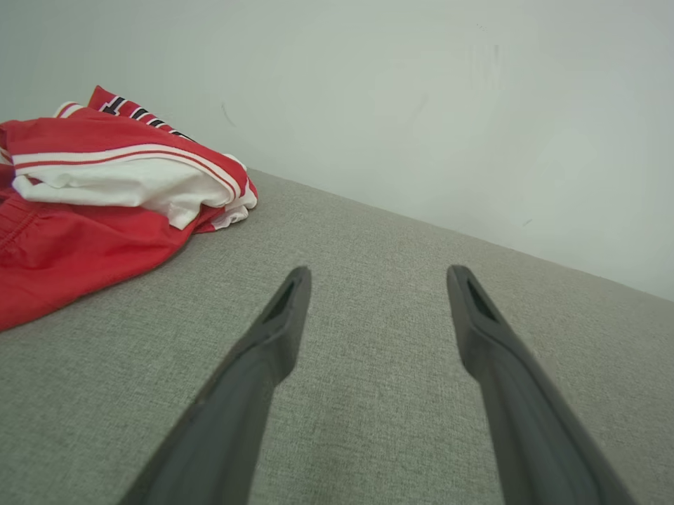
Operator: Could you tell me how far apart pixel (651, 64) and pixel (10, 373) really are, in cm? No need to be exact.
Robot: The distance is about 76 cm.
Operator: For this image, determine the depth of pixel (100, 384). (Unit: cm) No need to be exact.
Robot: The camera is 18 cm from pixel (100, 384).
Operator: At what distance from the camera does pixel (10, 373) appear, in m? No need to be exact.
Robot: Close to 0.18 m.
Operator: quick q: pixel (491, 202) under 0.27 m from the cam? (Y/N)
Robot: N.
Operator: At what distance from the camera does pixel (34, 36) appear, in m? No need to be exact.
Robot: It's roughly 0.58 m from the lens.
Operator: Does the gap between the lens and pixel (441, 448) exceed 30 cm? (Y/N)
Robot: N.
